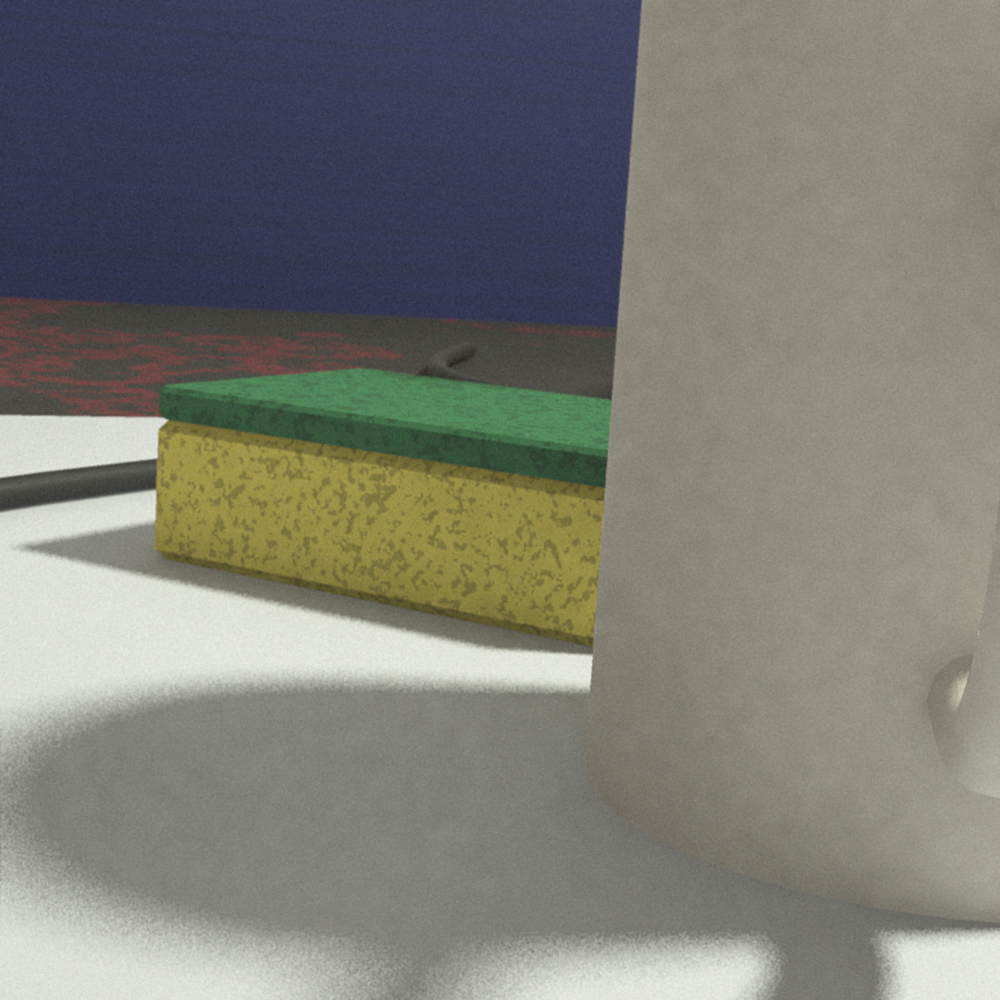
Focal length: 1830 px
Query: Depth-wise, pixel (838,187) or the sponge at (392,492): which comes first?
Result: pixel (838,187)
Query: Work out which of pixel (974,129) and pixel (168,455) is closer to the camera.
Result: pixel (974,129)
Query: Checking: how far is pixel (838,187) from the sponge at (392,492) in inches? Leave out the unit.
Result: 5.4
